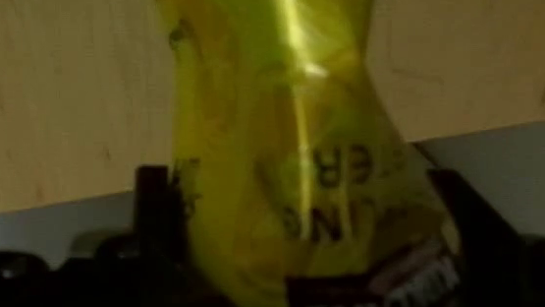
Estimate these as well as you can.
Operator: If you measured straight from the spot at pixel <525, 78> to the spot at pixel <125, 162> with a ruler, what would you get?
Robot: 0.191 m
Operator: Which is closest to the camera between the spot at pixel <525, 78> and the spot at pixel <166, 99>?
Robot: The spot at pixel <166, 99>
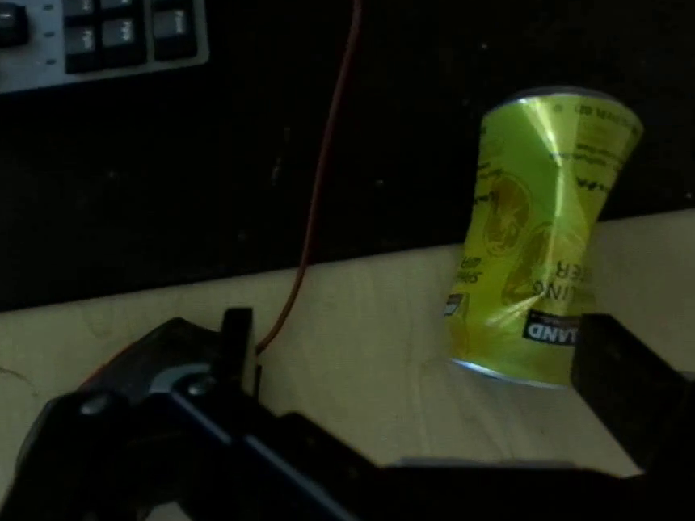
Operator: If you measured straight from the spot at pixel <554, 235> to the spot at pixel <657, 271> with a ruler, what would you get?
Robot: 0.112 m
